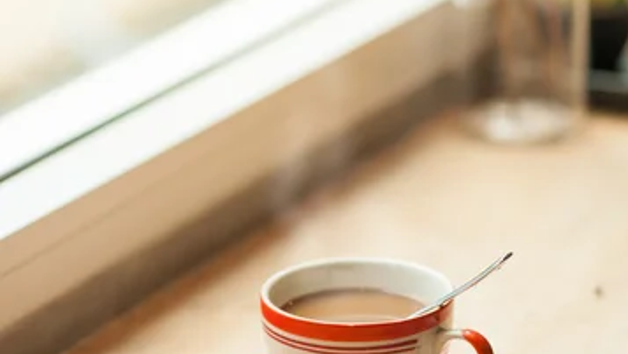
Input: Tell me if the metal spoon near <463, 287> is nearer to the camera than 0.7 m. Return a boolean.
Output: False
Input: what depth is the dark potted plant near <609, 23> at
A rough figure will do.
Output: 1.9 m
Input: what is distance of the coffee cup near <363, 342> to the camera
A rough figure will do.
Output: 1.3 m
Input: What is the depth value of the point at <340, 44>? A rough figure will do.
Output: 1.7 m
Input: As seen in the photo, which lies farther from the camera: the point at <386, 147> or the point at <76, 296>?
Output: The point at <386, 147>
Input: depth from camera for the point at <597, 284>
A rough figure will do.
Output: 1.5 m
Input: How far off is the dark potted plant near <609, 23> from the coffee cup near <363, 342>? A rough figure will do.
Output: 0.6 m
